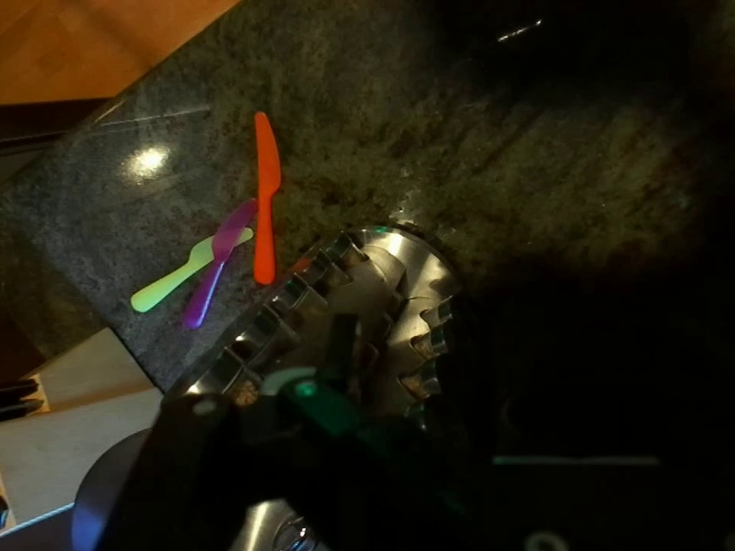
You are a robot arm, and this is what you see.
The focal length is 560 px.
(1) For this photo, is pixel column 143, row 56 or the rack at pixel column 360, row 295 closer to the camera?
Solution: The rack at pixel column 360, row 295 is nearer.
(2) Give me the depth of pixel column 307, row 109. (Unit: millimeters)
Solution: Roughly 525mm.
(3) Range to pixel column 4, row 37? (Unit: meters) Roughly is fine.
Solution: Around 1.55m.
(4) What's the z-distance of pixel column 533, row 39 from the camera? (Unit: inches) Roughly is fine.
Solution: That's 18in.
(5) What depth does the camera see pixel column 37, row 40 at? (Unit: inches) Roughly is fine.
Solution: Around 60in.
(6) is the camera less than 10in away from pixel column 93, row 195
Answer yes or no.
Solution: no
